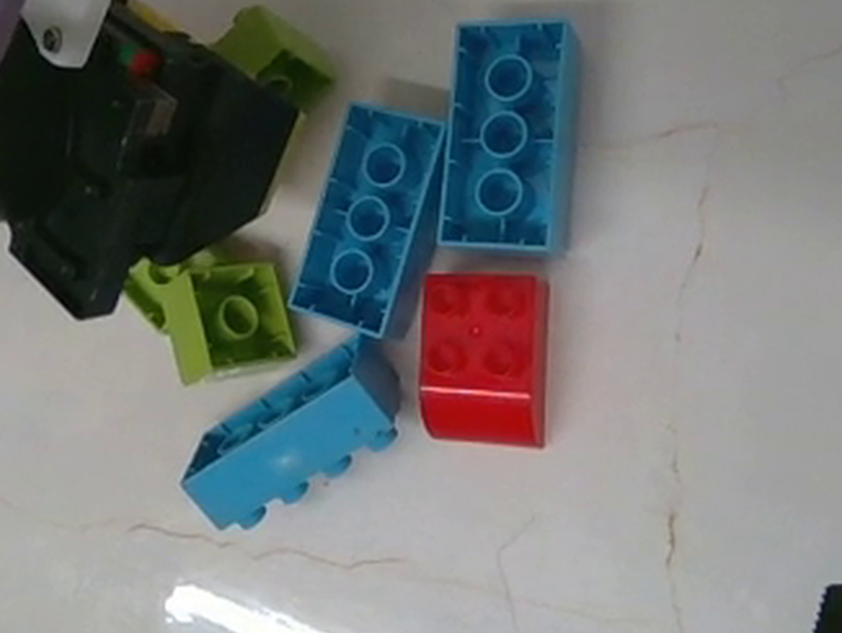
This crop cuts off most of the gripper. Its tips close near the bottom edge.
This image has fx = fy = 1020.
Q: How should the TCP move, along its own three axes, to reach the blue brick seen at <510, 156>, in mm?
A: Move 53 mm right, 25 mm down and 192 mm forward.
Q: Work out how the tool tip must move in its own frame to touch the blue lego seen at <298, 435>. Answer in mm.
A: In the end effector's frame, the offset from the fingertips to the blue lego seen at <298, 435> is 4 mm left, 97 mm down and 163 mm forward.
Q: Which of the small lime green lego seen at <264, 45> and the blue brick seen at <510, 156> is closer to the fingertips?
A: Looks like the blue brick.
